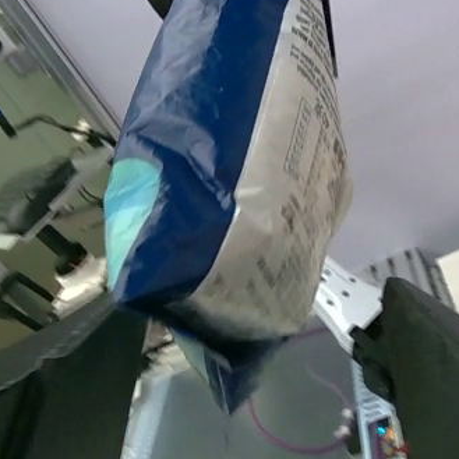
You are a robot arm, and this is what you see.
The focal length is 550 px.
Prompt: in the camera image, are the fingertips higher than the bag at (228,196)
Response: no

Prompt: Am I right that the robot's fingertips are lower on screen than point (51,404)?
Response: no

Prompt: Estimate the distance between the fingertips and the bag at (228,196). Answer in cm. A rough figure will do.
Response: 5 centimeters

